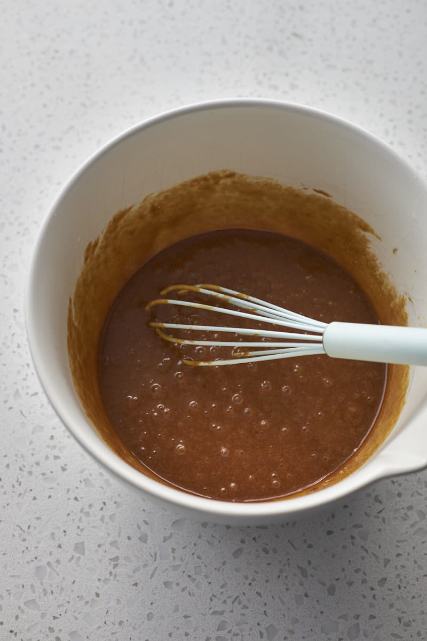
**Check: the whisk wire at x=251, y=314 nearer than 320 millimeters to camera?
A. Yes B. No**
B

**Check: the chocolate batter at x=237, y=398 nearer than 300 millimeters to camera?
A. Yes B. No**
B

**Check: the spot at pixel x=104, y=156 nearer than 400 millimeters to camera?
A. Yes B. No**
B

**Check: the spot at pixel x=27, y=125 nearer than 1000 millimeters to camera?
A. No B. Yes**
B

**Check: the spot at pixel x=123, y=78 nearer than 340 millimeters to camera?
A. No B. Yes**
A

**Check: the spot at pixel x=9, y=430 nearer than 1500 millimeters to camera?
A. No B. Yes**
B

